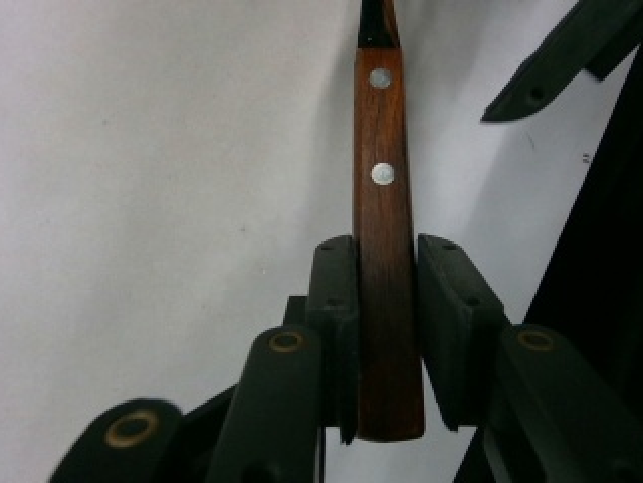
1. How far does the camera sit from the spot at (49, 89) in cm? No need to be exact.
14cm.
2. How far does the camera sit from the spot at (531, 302) in cm? No need to be exact.
13cm.
3. How far does the camera sit from the fork at (382, 242) in cm? No need to be exact.
9cm.
4. How far does the camera sit from the spot at (483, 21) in cm? No need to be exact.
13cm.
5. How far does the camera sit from the spot at (135, 355) in cm? No need to be exact.
14cm.
